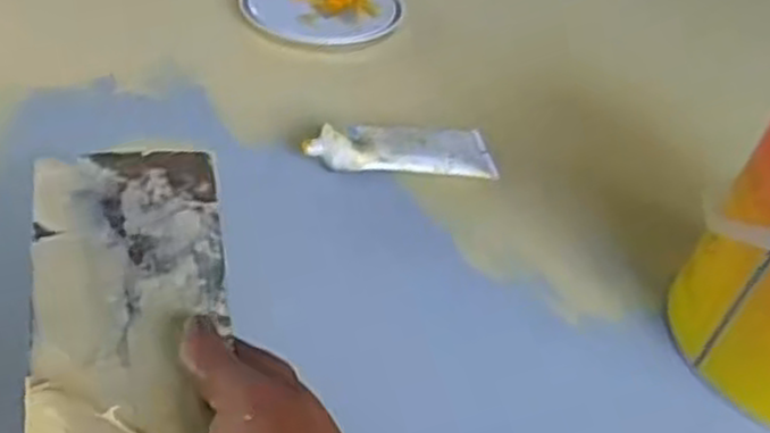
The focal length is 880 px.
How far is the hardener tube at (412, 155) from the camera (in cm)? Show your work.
Opposite edges: (302, 145), (491, 155)
True size ≈ 13.9 cm
Size in the image = √((491 − 302)² + (155 − 145)²) = 189 px
Depth = focal length × true size ÷ size in the image = 880 × 13.9 ÷ 189 = 64.7 cm
